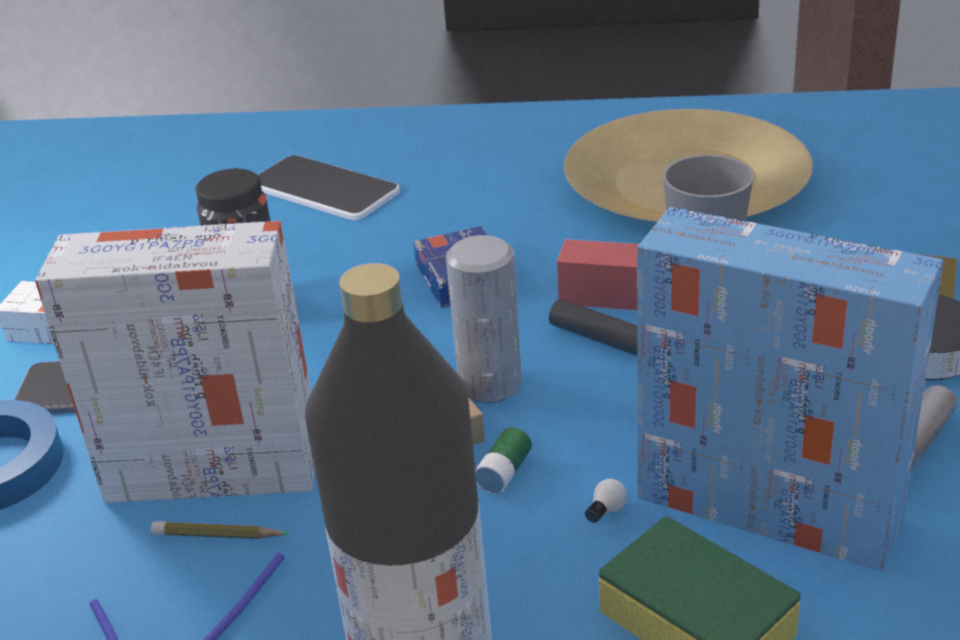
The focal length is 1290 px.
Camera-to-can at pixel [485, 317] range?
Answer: The camera is 39.8 in from the can at pixel [485, 317].
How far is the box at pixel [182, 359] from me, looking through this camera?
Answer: Approximately 36.1 in.
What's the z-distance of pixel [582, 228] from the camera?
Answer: 50.7 in.
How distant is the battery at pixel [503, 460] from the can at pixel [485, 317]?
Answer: I'd say 4.6 in.
